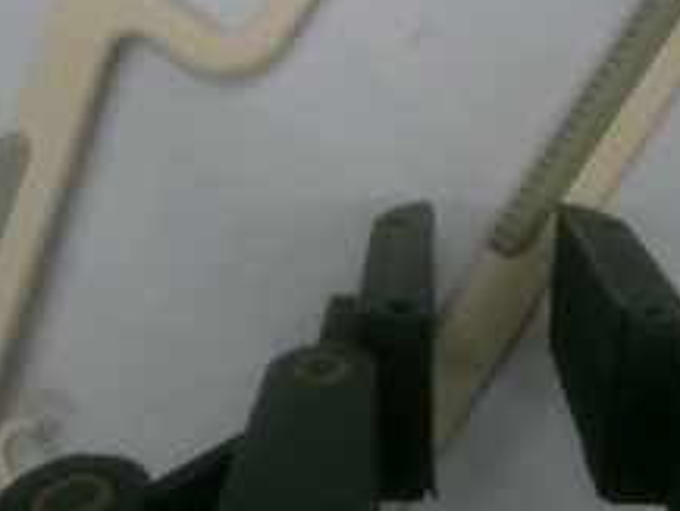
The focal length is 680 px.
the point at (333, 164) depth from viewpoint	4 inches.
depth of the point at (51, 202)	5 inches.
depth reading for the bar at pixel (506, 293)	4 inches.
